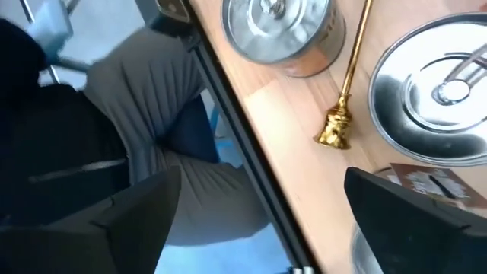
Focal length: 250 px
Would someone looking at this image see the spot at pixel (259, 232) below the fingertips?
Yes.
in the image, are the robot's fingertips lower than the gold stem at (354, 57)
Yes.
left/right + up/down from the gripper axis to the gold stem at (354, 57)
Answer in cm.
To line the gripper up with the gold stem at (354, 57) in its own frame, it should move 8.6 cm right and 4.5 cm up.
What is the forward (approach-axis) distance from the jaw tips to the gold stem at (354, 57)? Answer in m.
Projected onto the approach axis, the distance from the fingertips to the gold stem at (354, 57) comes to 0.127 m.
